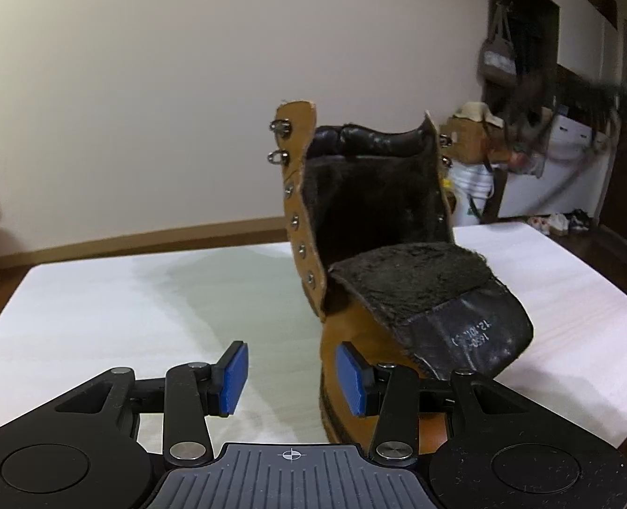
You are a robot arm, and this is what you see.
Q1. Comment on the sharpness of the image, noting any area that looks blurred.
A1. The image is mostly clear, but there is a dark blurred smear in the upper right background.

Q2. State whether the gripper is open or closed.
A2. It is open.

Q3. the depth at the point at (273, 222)?
A3. 2.00 meters

Q4. Give the depth of the white table near (101, 310) relative to the camera.
A4. 0.31 meters

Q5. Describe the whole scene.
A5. A tan boot with a dark fuzzy lining stands on a white tabletop, its tongue folded forward and its metal eyelets and hooks visible. A black gripper with blue pads on its fingers is in the foreground. Behind the table are a plain pale wall and, on the right, a cluttered area with a hanging bag, a box and some shoes on the floor.

